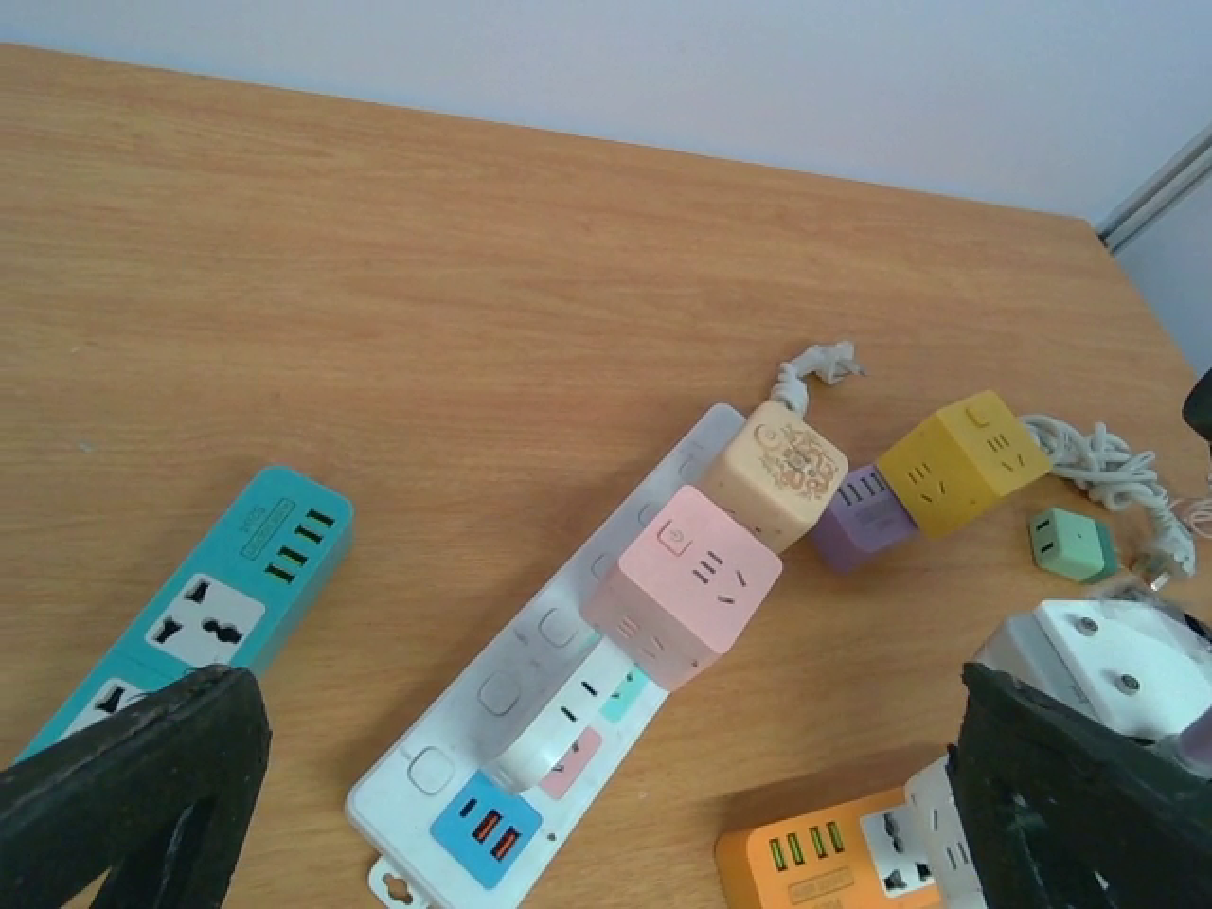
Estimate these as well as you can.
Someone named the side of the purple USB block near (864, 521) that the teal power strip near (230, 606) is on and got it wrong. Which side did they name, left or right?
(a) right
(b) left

(a) right

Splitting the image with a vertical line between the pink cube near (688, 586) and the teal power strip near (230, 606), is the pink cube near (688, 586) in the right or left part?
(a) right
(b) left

(a) right

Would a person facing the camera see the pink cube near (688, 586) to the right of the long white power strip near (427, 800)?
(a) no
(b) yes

(a) no

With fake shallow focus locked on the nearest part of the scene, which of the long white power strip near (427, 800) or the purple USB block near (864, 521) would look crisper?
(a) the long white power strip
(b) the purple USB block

(a) the long white power strip

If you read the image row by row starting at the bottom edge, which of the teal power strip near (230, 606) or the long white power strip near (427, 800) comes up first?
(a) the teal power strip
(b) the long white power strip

(b) the long white power strip

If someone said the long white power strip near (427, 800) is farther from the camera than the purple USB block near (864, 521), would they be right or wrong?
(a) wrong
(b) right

(a) wrong

